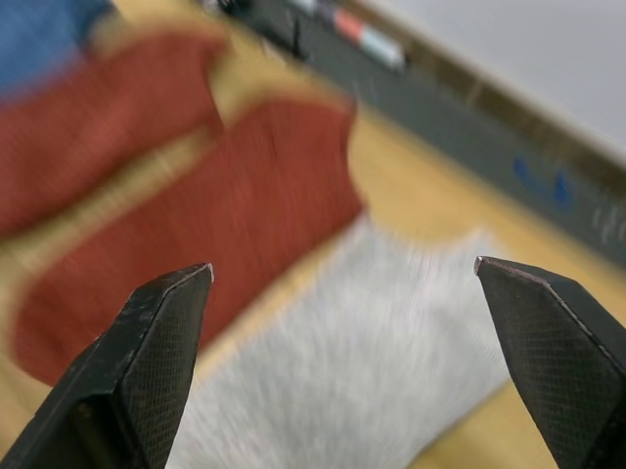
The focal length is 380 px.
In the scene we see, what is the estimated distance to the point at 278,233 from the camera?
0.173 meters

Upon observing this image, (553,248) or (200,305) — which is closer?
(200,305)

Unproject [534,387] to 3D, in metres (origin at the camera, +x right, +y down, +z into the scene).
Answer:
(0.046, 0.032, 0.078)

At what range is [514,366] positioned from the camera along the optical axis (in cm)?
8.7

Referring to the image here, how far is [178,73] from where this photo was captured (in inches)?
8.63

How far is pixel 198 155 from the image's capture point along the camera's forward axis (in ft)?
0.643

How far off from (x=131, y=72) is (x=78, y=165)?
0.067 m

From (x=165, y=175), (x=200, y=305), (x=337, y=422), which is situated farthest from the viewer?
(x=165, y=175)

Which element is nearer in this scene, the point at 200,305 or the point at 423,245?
the point at 200,305

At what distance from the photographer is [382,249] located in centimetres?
17.1

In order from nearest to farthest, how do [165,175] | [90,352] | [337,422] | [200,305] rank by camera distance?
[90,352] → [200,305] → [337,422] → [165,175]

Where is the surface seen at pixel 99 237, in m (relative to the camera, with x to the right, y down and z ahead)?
(-0.095, 0.003, 0.169)

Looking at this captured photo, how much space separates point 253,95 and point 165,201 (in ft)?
0.264

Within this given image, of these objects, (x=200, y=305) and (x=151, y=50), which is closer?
(x=200, y=305)

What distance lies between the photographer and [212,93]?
217mm

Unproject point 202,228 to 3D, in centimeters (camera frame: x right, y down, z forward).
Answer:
(-5.0, -0.1, 17.3)

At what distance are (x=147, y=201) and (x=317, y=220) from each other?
82mm

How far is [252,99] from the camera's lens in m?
0.212

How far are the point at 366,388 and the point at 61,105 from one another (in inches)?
8.38

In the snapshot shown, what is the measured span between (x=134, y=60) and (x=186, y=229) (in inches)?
4.84

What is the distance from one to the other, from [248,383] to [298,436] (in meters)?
0.027

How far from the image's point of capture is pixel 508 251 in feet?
0.562

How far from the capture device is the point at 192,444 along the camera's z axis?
0.450ft
